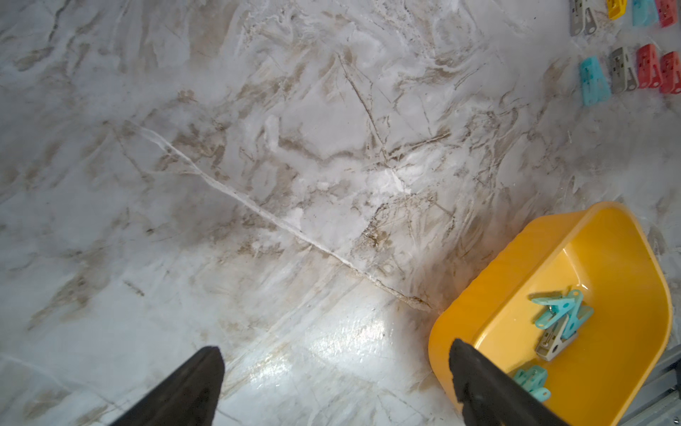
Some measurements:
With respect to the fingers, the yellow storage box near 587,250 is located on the right.
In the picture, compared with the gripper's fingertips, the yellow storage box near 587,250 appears higher.
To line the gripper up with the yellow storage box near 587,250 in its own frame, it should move 11.5 inches right and 2.6 inches down.
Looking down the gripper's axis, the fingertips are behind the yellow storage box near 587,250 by 6.8 inches.
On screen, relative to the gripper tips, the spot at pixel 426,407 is lower.
